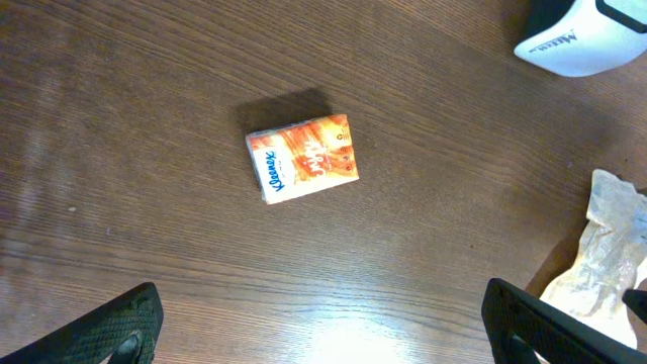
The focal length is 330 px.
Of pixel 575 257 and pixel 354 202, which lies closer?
pixel 354 202

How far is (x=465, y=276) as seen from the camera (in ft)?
1.10

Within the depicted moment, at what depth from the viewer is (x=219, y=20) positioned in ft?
0.78

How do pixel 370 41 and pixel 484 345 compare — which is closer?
pixel 370 41

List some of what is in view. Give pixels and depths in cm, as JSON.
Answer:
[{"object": "scanner", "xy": [581, 35], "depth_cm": 26.0}, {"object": "Kleenex box", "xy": [304, 159], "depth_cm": 24.1}, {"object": "bag", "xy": [602, 264], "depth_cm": 38.4}]

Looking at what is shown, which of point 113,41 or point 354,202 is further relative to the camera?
point 354,202

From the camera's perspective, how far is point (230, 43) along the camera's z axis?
0.797 ft

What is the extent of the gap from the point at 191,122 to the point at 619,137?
443 mm

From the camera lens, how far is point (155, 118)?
238mm

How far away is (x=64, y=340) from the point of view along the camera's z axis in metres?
0.06

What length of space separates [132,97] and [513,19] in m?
0.33

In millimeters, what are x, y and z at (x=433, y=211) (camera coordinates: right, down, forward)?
(104, 28, 312)

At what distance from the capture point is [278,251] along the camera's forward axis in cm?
27.8

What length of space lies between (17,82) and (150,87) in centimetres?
7.9

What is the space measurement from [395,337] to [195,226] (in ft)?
0.72

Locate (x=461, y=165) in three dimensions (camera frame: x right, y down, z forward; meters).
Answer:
(0.131, -0.016, 0.312)

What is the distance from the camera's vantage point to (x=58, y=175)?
227 mm

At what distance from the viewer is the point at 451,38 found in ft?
0.95
